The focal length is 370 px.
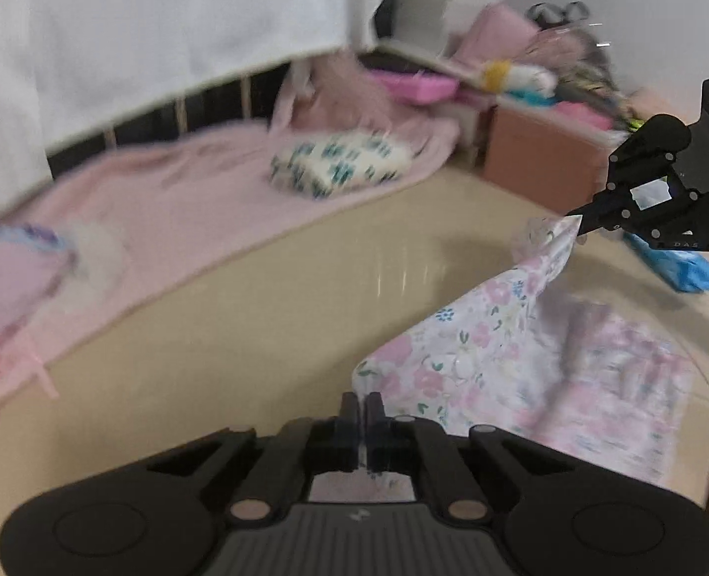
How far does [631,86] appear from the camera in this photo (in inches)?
27.36

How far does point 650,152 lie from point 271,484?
0.316 m

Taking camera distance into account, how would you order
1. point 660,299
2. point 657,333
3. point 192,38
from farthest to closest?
point 192,38, point 660,299, point 657,333

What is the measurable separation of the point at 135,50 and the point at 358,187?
0.385 meters

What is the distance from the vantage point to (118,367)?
0.787 feet

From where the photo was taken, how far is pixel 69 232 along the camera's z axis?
30.5 cm

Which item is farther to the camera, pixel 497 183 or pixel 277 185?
pixel 497 183

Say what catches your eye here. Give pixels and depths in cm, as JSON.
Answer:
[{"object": "floral garment", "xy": [534, 353], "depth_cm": 26.2}, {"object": "pink blanket", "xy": [172, 204], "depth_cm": 40.0}]

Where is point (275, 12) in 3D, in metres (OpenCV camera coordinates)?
(-0.121, -0.429, 0.440)

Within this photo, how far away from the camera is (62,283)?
10.93 inches

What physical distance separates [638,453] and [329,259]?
1.049 feet

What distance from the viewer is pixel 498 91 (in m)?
0.483

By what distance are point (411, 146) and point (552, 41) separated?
0.323 m

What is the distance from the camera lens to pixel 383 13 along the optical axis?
64.4cm

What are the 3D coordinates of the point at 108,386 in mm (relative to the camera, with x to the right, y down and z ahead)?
(-186, 71, 224)

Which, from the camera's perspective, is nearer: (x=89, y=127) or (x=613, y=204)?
(x=613, y=204)

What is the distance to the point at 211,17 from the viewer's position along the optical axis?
1.314 ft

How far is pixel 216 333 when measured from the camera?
10.76 inches
